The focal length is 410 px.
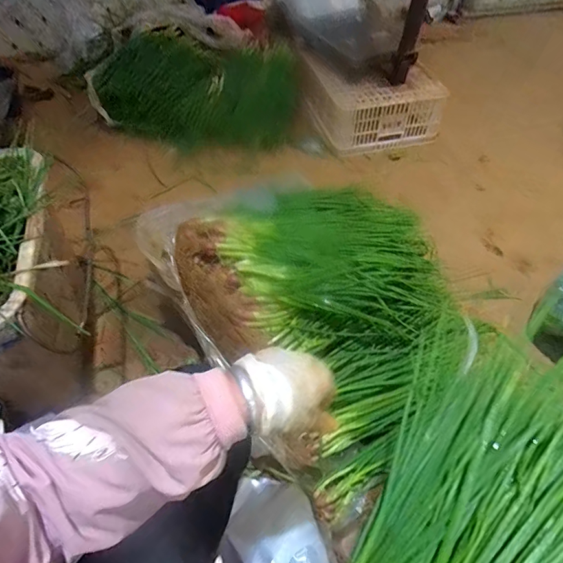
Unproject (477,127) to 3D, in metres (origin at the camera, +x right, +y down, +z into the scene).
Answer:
(0.719, -0.565, 1.515)

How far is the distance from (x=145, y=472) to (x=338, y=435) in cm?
51.8

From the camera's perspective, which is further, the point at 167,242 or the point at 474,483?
the point at 167,242

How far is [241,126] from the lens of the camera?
1481 millimetres

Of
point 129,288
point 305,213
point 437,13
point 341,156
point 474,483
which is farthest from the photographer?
point 437,13

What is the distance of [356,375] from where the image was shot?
2.478 ft

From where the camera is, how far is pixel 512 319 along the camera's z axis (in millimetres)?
1013

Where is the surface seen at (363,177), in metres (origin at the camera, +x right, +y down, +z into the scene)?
(0.257, -0.326, 1.299)

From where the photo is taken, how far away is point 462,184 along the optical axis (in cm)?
132.6

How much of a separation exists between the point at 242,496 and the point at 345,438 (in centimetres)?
20.8

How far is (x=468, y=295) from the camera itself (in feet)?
3.515

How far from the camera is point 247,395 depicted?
32.1cm

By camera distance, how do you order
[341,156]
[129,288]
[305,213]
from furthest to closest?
[341,156] → [129,288] → [305,213]

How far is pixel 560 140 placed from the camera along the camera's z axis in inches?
57.60

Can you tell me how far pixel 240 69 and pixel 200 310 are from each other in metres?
1.135

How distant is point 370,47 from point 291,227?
2.854 ft

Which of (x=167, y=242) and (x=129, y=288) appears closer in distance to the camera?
(x=167, y=242)

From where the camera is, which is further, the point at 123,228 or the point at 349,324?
the point at 123,228

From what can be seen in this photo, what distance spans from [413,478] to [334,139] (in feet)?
3.991

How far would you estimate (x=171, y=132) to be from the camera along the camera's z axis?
4.859 ft

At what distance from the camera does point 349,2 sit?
202.1cm

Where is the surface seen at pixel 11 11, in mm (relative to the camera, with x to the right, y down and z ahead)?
(-1159, -1162, 1779)

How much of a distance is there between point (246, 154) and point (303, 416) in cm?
121.3
